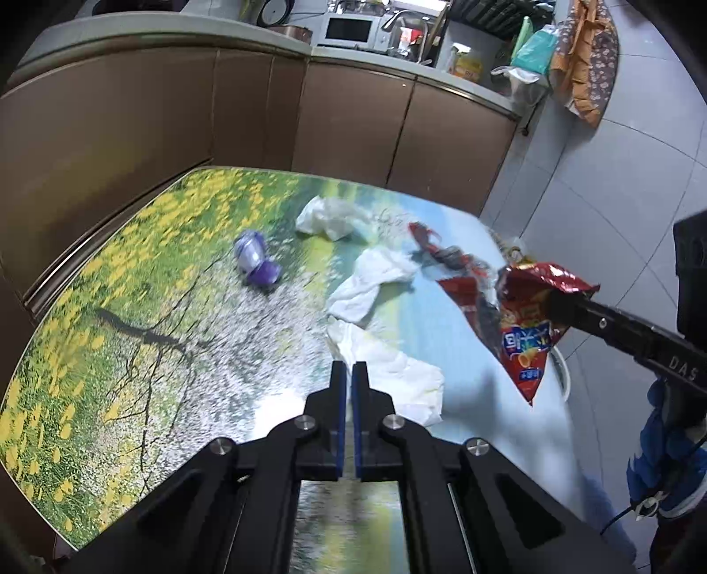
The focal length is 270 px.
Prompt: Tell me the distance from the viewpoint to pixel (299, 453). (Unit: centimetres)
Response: 6.9 centimetres

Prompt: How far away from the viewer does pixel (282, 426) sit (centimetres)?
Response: 7.5 centimetres

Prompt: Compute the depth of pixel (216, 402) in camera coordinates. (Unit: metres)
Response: 0.165 metres

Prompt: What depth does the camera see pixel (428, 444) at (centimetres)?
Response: 6.7 centimetres

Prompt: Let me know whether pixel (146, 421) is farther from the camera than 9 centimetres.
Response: Yep

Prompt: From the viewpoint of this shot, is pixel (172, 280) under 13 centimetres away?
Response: Nope

